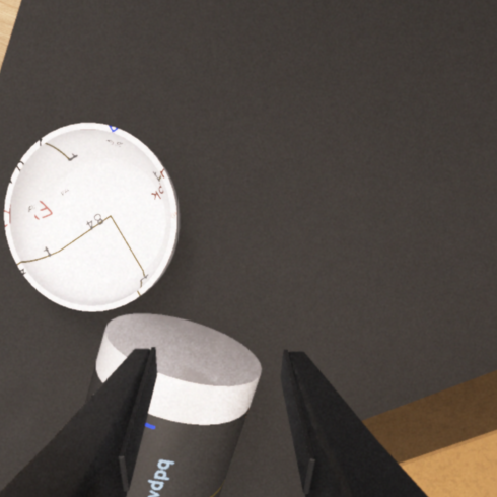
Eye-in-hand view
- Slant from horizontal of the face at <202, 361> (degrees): 90
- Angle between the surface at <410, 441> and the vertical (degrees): 0
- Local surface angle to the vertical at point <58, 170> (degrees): 45
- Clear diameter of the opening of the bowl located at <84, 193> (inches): 3.3
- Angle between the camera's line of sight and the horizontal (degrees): 84
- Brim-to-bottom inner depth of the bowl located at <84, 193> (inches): 0.7
